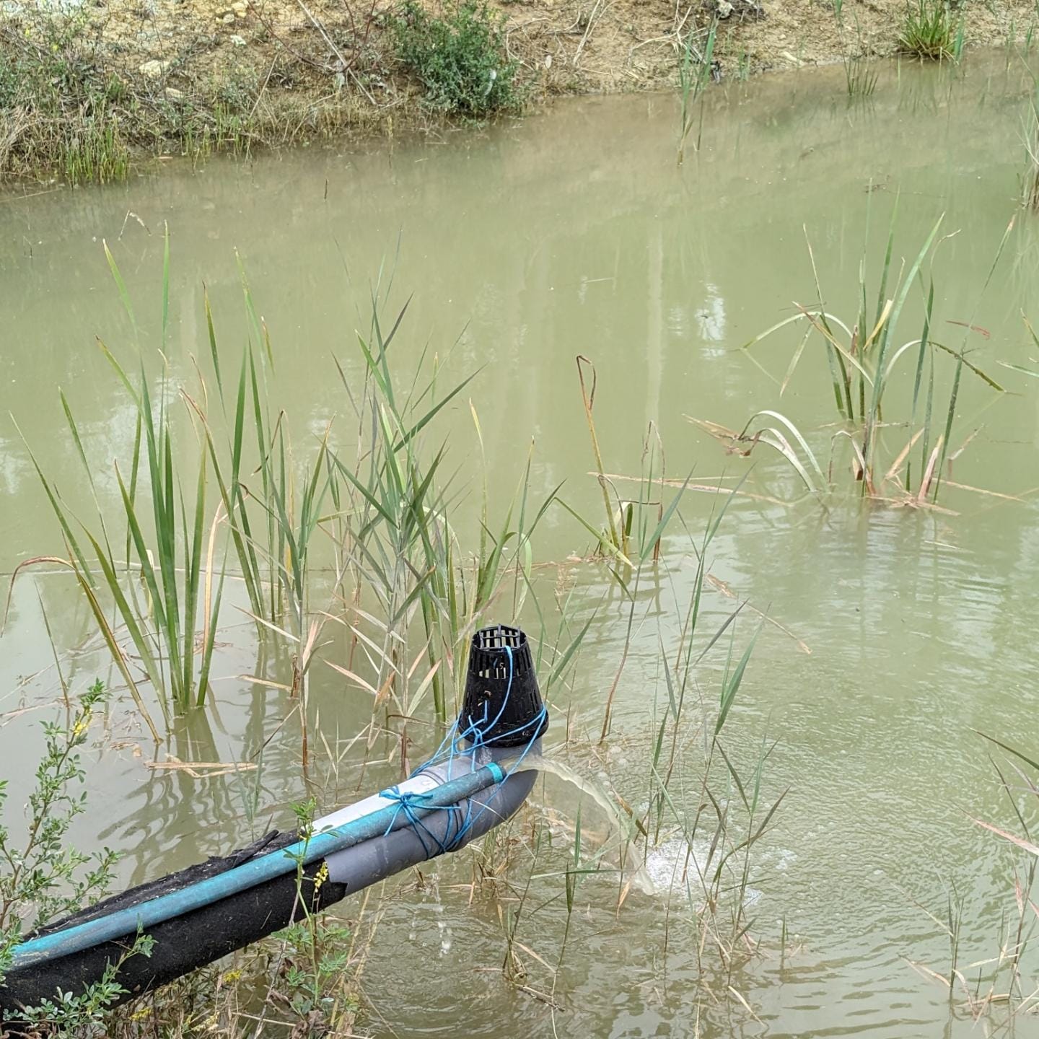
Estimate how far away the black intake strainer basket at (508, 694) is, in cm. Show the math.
Endpoints: (502, 625), (502, 748)
Real span ≈ 20.1 cm
Apparent span = 748 − 625 = 123 px
Focal length ≈ 1170 px
Distance from the camera = focal length × real span / apparent span = 1170 × 20.1 / 123 = 191.2 cm
